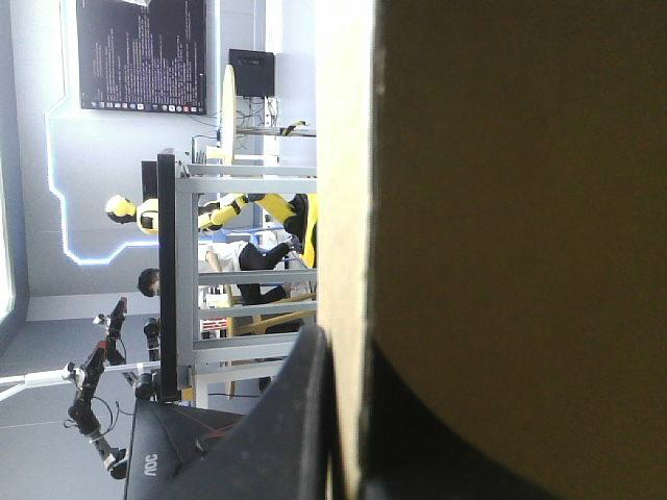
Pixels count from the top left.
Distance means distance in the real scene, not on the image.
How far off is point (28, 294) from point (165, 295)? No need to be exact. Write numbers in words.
Three hundred seventy-two centimetres.
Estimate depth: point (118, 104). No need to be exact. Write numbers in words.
Four hundred nineteen centimetres.
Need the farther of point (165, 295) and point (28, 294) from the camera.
Point (28, 294).
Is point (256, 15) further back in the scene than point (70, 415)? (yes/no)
Yes.
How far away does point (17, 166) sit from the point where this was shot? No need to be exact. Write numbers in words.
Four hundred fifteen centimetres.
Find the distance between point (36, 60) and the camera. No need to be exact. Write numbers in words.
Four hundred three centimetres.
